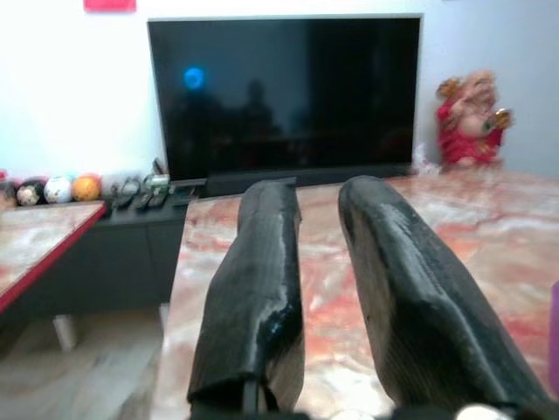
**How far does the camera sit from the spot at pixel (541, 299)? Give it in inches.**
14.8

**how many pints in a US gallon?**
There are 8 US pints in a US gallon.

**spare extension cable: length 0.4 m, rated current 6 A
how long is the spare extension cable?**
0.4 m

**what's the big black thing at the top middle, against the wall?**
a flat-screen TV

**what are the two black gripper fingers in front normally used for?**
They're used to grasp and hold objects.

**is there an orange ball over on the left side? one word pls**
Yes

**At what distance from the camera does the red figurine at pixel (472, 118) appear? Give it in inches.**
56.1

